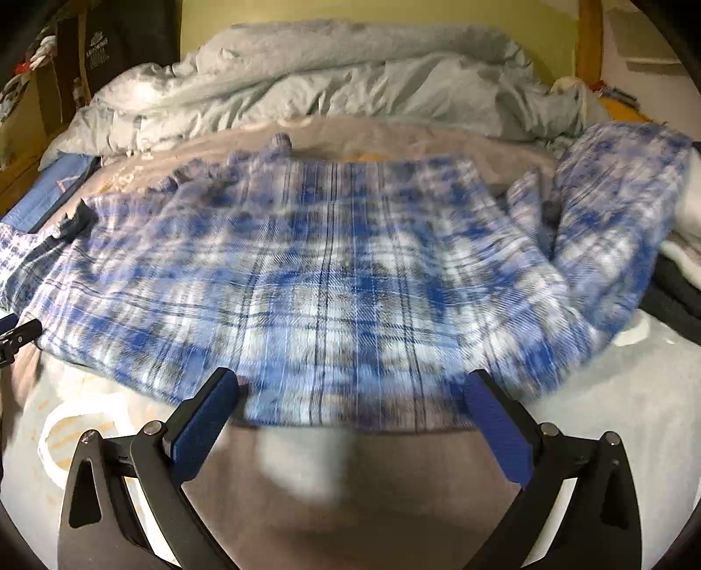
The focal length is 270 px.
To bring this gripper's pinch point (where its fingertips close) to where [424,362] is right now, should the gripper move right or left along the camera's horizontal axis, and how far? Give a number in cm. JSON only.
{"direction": "right", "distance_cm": 3.3}

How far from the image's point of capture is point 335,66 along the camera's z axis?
1.309 ft

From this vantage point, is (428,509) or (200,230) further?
(200,230)

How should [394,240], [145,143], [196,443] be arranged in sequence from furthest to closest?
[145,143], [394,240], [196,443]

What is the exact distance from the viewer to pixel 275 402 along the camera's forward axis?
10.7 centimetres

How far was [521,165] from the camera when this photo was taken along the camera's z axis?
12.98 inches

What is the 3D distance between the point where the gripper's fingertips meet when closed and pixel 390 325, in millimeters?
28

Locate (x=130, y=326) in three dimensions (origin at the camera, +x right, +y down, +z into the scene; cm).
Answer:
(-14.5, 2.2, 13.4)

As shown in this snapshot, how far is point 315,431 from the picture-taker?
0.10 meters

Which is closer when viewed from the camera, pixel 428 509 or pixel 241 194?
pixel 428 509

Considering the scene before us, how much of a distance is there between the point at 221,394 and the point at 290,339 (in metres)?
0.05

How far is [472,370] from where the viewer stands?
110 mm

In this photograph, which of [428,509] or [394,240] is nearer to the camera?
[428,509]

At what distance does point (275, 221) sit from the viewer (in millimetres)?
197

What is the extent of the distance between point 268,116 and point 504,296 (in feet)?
1.73

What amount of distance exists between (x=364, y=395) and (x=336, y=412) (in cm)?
1.4

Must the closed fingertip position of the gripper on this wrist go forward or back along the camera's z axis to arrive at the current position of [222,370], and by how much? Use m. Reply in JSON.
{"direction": "back", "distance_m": 0.028}

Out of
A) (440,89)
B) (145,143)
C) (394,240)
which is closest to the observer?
(394,240)

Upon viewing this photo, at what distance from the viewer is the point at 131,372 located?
11.2 centimetres

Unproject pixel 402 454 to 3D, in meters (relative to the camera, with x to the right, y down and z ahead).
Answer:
(0.022, 0.066, 0.095)

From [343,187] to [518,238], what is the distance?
0.15m

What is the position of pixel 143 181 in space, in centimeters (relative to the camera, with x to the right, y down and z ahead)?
(-38.5, -20.8, 36.2)

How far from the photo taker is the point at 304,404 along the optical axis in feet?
0.35

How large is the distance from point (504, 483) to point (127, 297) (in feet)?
0.83

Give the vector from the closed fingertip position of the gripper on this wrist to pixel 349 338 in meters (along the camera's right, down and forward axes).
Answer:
(-0.001, -0.015, -0.003)

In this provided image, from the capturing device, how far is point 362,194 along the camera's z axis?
8.53 inches

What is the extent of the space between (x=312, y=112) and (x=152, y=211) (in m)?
0.35
